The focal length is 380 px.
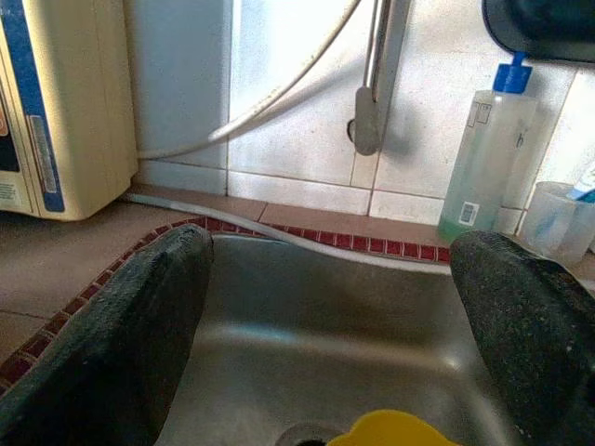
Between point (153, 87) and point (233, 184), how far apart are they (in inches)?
6.08

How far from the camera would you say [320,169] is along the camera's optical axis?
0.483 metres

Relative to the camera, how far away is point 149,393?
0.215 feet

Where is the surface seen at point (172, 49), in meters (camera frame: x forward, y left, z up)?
(0.442, 0.149, 0.200)

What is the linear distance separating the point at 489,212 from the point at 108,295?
43.5 centimetres

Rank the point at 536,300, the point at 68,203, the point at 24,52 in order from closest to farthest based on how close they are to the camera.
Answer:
the point at 536,300, the point at 24,52, the point at 68,203

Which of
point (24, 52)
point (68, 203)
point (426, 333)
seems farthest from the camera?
point (426, 333)

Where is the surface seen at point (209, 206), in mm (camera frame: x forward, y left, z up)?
(473, 112, 13)

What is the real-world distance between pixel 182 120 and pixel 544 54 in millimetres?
414

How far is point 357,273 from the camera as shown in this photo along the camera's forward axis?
0.427 metres

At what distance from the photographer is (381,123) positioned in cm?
45.2

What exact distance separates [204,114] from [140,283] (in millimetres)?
433

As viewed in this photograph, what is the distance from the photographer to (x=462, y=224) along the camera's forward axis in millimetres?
431

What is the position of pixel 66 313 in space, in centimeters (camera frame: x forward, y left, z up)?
(27.8, 17.4, -7.3)

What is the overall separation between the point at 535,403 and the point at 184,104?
1.551 feet

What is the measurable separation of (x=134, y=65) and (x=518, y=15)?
0.425 meters

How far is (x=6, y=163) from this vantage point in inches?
12.95

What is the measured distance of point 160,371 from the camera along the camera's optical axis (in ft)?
0.225

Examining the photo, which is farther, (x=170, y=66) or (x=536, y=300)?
(x=170, y=66)

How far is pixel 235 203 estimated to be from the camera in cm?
49.0

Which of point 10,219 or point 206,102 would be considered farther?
point 206,102

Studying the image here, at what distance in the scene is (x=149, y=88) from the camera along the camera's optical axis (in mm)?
461

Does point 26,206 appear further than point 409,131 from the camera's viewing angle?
No
